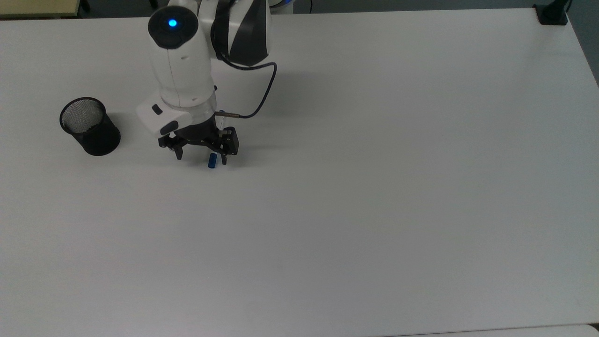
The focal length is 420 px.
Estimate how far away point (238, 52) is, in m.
0.66
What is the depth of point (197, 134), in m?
0.73
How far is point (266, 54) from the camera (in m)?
0.68
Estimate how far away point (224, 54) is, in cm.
66.7
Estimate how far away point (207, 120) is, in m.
0.72
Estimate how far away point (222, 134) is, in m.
0.78
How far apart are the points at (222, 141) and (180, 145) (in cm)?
8.0
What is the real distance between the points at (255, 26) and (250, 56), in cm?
4.9
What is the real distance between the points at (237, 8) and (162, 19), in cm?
12.3
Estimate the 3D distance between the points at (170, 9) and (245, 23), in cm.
11.2
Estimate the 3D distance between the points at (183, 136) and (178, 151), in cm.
10.3
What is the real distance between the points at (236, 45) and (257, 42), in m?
0.03
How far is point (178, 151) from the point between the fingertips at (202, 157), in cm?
5.2
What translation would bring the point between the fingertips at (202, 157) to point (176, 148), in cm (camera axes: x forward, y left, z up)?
-4.5, 4.1, 1.7
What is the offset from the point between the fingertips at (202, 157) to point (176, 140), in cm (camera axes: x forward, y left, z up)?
-4.0, 4.2, 3.4
